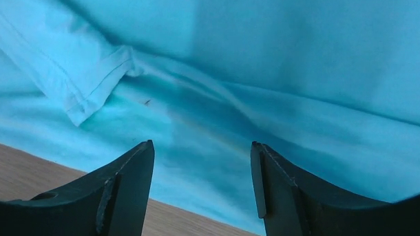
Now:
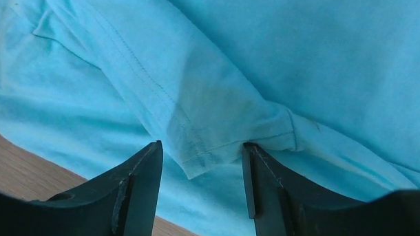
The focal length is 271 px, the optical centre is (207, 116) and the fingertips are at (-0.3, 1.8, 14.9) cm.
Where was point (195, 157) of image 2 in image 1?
[76, 105]
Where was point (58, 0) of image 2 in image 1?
out of view
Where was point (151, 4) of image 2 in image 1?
out of view
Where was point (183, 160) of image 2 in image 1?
[67, 109]
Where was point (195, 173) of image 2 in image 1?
[79, 118]
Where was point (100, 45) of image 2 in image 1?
out of view
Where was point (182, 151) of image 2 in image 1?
[66, 101]
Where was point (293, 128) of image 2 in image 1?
[129, 57]
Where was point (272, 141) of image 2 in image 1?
[115, 72]
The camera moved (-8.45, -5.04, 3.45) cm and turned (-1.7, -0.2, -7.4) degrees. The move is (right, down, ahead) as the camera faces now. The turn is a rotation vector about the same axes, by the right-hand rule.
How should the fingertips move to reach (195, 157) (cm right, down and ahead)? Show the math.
Match in image 1: (76, 105)
Lens distortion: small
With the camera's turn undone = (76, 105) rotated by (1.7, 0.2, 7.4) degrees = (80, 80)
Shift in x = 80 − 195 = -115 px
Pixels from centre = 80 − 207 = -127 px
Depth = (focal length × move right − pixels from centre × move ahead) / shift = (271 × (-8.45) − (-127) × 3.45) / (-115) = (-2289.95 − (-438.15)) / (-115) = -1851.8 / (-115) = 16.1 cm
Right of the camera = (x − centre x) × depth / focal length = (195 − 207) × 16.1 / 271 = -0.7 cm
Down from the camera = (y − centre y) × depth / focal length = (157 − 116) × 16.1 / 271 = 2.4 cm
Offset = (right, down, depth) − fingertips = (-0.7, 2.4, 16.1) − (-0.3, 1.8, 14.9) = (-0.4, 0.6, 1.2) cm
Between the fingers? maybe
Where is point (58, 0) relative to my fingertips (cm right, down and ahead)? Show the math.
Match in image 1: out of view, so can't triangulate
Estimated depth ≈ 16.1 cm
Right of the camera ≈ -9.0 cm
Down from the camera ≈ -7.0 cm
Offset = (right, down, depth) − fingertips = (-9.0, -7.0, 16.1) − (-0.3, 1.8, 14.9) = (-8.7, -8.8, 1.2) cm
Between the fingers? no
